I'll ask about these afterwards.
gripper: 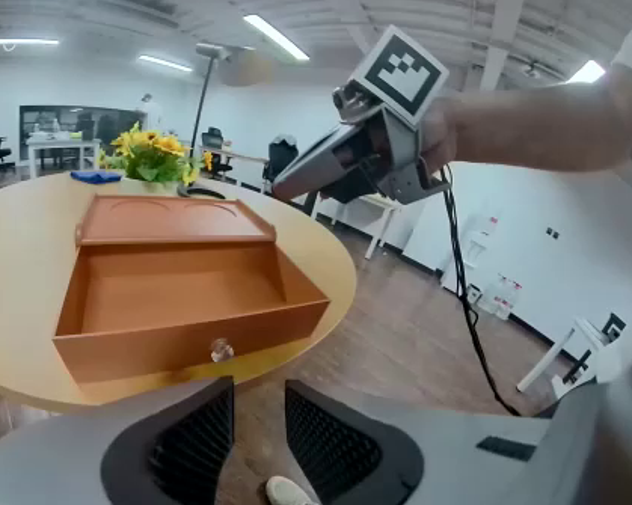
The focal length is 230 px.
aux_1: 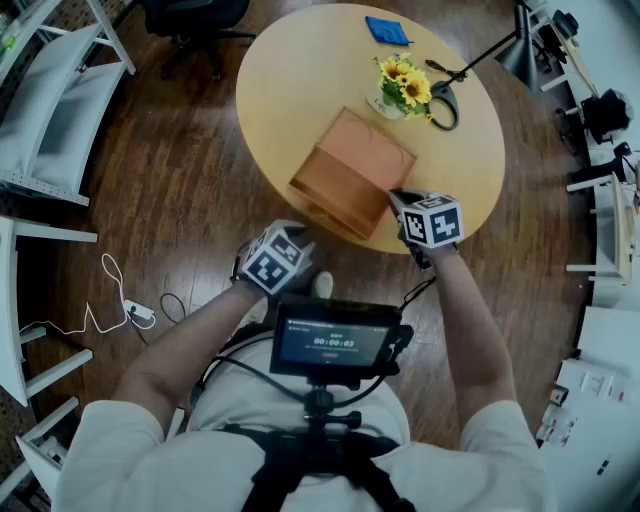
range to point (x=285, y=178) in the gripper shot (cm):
20.5
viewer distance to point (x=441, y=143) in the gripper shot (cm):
19.0
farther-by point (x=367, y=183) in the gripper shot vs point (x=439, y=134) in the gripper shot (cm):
4.0
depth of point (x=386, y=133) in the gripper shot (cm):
17.1
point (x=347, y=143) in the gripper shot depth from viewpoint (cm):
18.5
